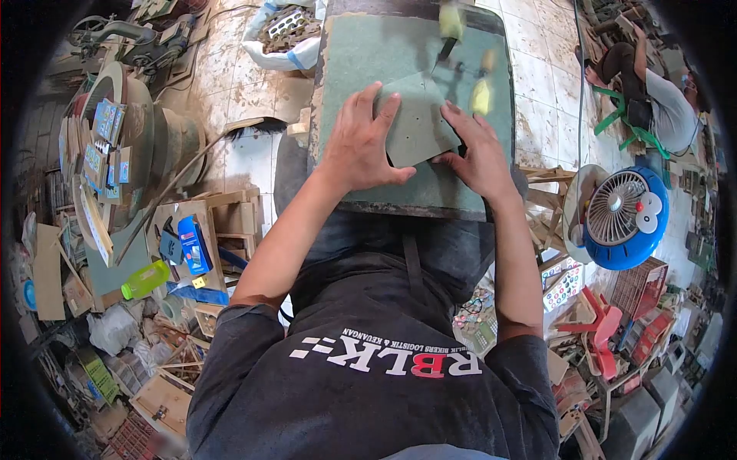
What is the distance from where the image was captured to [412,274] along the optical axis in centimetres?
39.4

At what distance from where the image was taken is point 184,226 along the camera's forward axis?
2.019 feet

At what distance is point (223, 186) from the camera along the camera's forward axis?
1.07 metres

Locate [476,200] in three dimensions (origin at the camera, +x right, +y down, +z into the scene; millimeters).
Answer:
(181, -59, 379)

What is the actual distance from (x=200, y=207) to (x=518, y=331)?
2.794 feet

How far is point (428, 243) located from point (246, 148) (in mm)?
1033

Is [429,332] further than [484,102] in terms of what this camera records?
Yes

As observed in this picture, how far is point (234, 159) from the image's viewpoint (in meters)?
1.03

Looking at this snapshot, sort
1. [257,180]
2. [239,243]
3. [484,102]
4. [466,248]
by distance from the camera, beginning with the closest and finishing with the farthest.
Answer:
[484,102] < [466,248] < [239,243] < [257,180]

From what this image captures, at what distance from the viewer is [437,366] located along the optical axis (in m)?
0.24

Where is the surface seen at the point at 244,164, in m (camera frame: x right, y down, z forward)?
(-0.644, -0.356, 1.040)

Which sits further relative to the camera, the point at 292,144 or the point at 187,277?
the point at 187,277

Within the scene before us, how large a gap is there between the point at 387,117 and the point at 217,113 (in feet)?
3.90

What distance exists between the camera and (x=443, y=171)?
37.1 centimetres

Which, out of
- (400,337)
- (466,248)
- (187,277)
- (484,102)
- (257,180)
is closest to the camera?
(484,102)

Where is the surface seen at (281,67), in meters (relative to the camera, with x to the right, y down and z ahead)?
(-0.287, -0.527, 0.568)

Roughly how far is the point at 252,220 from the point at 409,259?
788 mm

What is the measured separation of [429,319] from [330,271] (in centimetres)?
19.5

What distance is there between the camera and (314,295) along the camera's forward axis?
42.0cm

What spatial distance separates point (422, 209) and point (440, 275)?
15.0cm

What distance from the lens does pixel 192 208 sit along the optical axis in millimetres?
592

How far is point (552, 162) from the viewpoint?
0.95m

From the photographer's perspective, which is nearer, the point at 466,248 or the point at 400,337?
the point at 400,337
